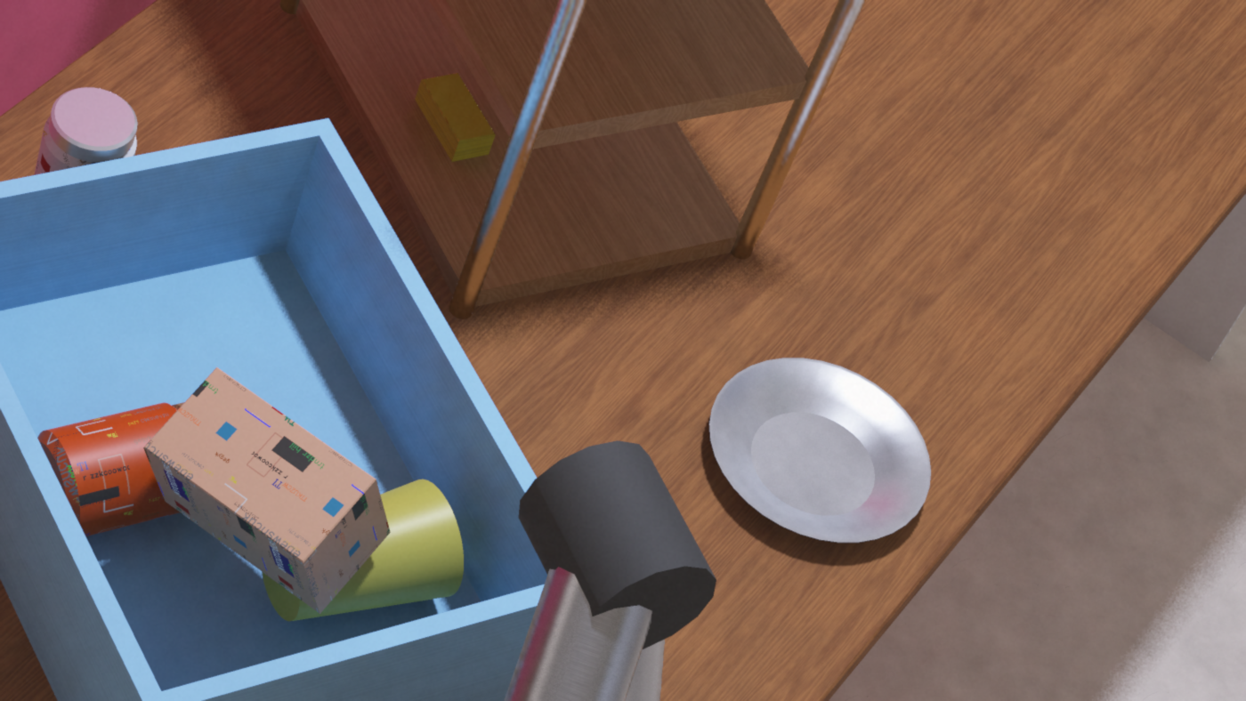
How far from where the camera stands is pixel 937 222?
250.6 cm

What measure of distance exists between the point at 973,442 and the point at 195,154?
592 mm

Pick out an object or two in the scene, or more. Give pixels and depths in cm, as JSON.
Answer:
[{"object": "block", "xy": [455, 116], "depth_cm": 238.2}]

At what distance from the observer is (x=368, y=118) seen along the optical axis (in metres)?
2.391

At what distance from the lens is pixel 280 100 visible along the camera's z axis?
2.402 m

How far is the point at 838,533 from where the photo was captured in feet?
7.419

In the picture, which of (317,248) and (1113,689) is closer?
(317,248)

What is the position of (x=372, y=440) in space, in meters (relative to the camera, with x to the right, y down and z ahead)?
(-0.166, 0.060, 2.222)

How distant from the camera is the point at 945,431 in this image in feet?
7.782

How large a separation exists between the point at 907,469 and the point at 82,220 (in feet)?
1.939

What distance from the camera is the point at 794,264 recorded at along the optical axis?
7.995 feet

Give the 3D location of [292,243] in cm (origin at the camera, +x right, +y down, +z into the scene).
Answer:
(-22.7, -7.4, 229.7)

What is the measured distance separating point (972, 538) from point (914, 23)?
2.440 ft

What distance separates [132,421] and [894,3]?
830 millimetres

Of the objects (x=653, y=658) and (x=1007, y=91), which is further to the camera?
(x=1007, y=91)

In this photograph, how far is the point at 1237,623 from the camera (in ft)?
10.683

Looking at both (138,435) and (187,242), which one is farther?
(187,242)

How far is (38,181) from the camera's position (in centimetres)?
213.1
